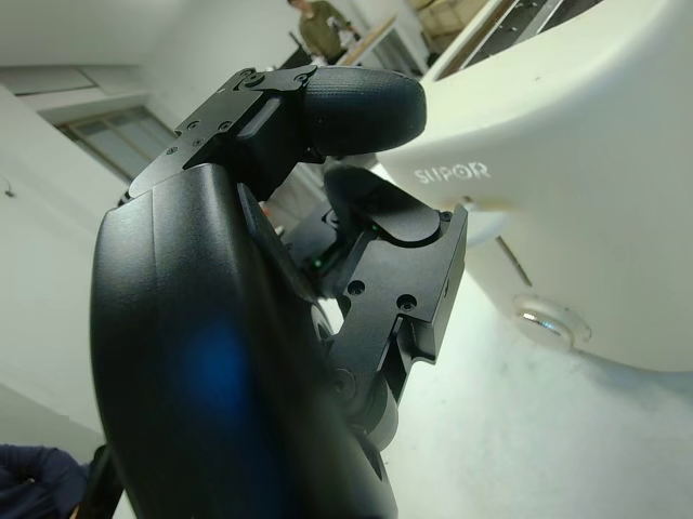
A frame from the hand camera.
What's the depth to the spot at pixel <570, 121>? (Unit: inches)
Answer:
3.5 inches
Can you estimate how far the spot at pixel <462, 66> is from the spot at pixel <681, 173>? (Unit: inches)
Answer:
4.6 inches
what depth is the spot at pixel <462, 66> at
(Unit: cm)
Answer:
17.1 centimeters
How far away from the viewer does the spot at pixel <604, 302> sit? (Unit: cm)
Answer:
13.3 centimeters
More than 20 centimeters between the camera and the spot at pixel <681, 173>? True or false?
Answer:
false
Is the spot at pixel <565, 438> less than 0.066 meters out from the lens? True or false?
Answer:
false
